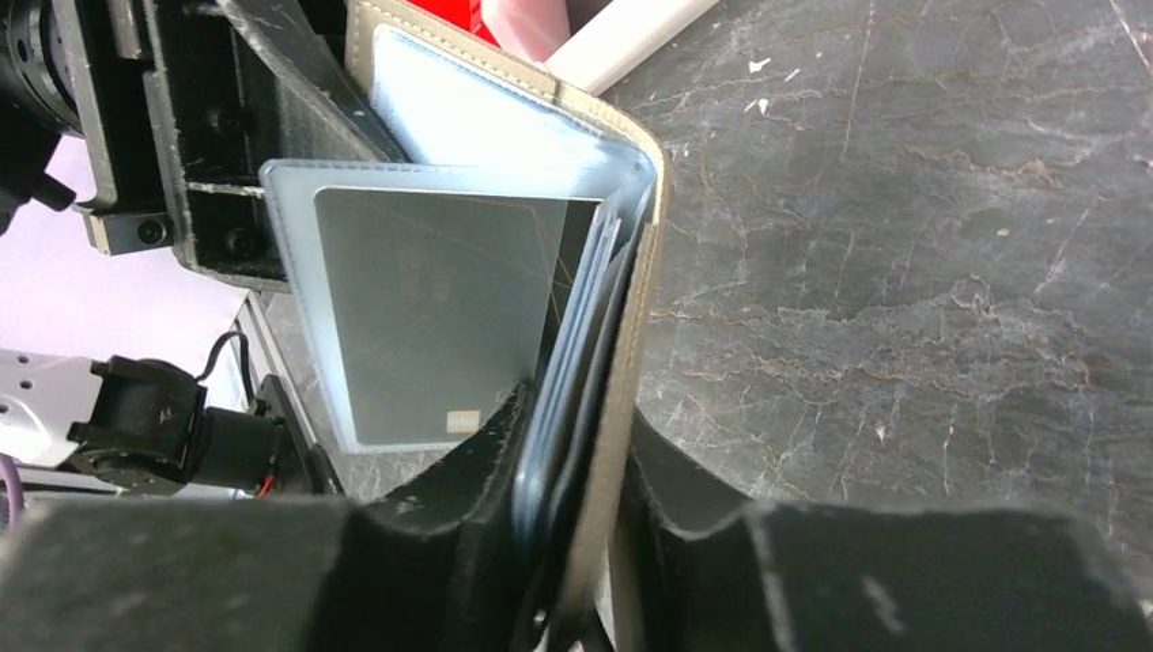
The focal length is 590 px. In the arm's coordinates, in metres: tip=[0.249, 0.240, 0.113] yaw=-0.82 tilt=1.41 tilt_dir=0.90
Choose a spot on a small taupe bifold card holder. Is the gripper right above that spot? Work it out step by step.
Small taupe bifold card holder: pixel (469, 254)
Going straight down, the gripper lands at: (567, 393)
Gap right in the image ~ 0.013 m (measured parallel to the ground, though from here the point appears left of the landing spot)
Gap up in the image ~ 0.014 m
Image right, in the arm's axes = (cos(yaw), sin(yaw)) = (cos(-0.82), sin(-0.82)) = (0.682, -0.731)
Image up, in the arm's axes = (-sin(yaw), cos(yaw)) = (0.731, 0.682)
Move = gap right * image right + gap up * image up = 0.013 * (0.682, -0.731) + 0.014 * (0.731, 0.682) = (0.019, 0.000) m
Target = tip + move = (0.249, 0.240) + (0.019, 0.000) = (0.268, 0.240) m
Length of the move = sqrt(0.019**2 + 0.000**2) = 0.019 m
Lined up (within 0.02 m)? 0.019 < 0.02, so yes
